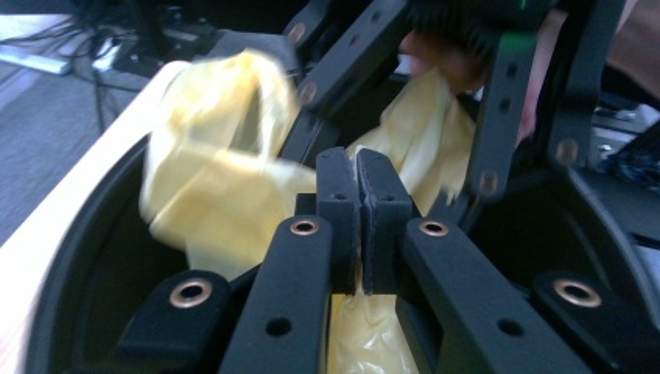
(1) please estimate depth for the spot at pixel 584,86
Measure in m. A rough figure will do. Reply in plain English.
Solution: The camera sees the spot at pixel 584,86 at a depth of 0.10m.
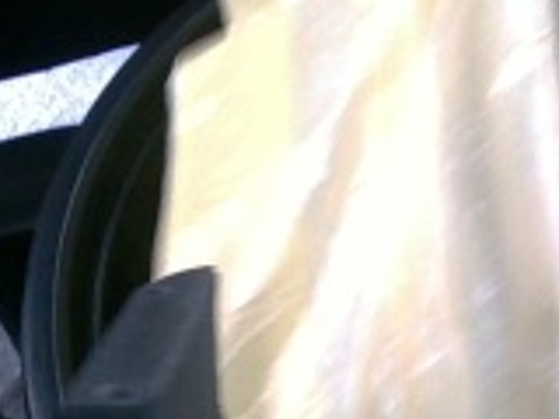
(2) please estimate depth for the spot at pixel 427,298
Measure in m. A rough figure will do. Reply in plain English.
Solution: The camera sees the spot at pixel 427,298 at a depth of 0.10m.
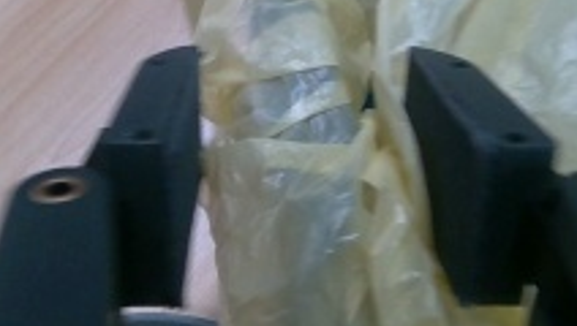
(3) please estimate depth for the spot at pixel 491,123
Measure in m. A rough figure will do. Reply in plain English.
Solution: The camera sees the spot at pixel 491,123 at a depth of 0.08m.
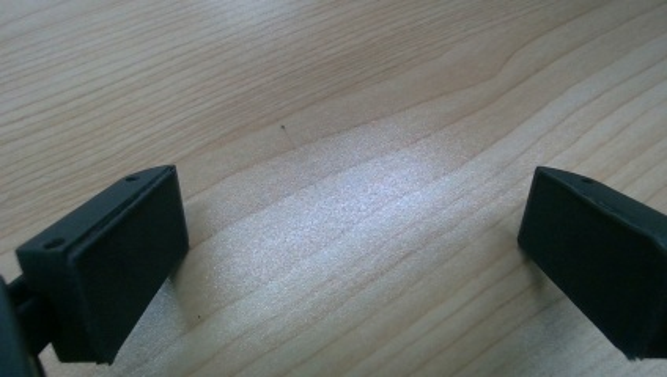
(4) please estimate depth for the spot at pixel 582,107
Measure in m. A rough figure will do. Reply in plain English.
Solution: The camera sees the spot at pixel 582,107 at a depth of 0.11m.
